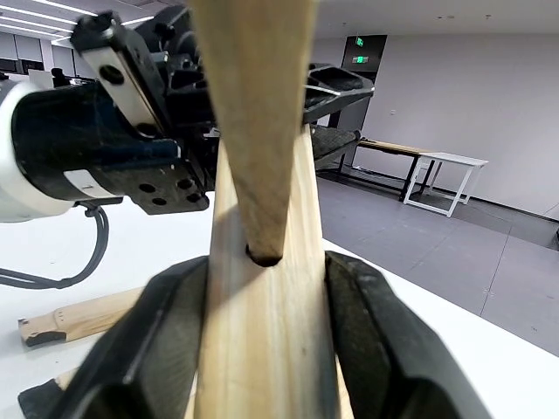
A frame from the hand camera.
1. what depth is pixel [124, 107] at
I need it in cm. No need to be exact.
11cm
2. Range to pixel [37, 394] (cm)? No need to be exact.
21cm
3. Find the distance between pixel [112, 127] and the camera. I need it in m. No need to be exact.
0.12m
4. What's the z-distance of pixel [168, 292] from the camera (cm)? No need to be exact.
7cm
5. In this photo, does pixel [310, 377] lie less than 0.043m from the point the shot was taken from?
no
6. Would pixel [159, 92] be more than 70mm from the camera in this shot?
yes
